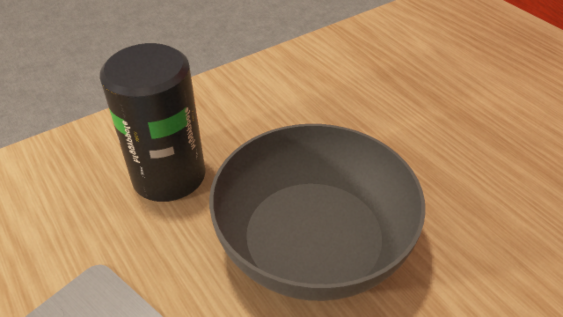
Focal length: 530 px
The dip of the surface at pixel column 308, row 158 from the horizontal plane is 59 deg.
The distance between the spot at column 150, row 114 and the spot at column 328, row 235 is 16.6 cm.
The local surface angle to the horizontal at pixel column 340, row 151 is 69 deg.
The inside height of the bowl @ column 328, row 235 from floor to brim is 4.8 cm.
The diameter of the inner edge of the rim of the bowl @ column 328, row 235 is 15.2 cm.
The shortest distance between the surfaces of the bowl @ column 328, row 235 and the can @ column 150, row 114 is 3.4 cm.
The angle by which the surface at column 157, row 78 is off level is 0 deg.
